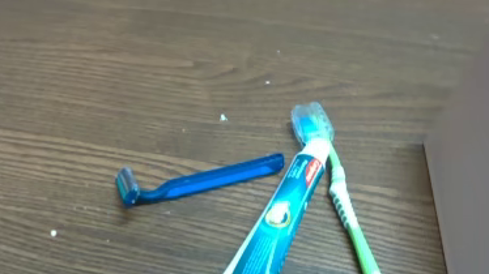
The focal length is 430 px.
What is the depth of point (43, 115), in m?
0.326
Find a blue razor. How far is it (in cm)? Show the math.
Location: (202, 182)
Opposite edges: (117, 188), (276, 173)
Span in pixels = sqrt((276 - 117)^2 + (188 - 173)^2) = 160 px
Physical span ≈ 10.8 cm
Depth = focal length * physical span / span in pixels = 430 * 10.8 / 160 = 29.0 cm
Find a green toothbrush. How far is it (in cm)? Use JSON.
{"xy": [311, 123], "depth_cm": 31.1}
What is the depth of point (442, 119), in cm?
29.9
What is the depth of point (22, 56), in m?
0.376
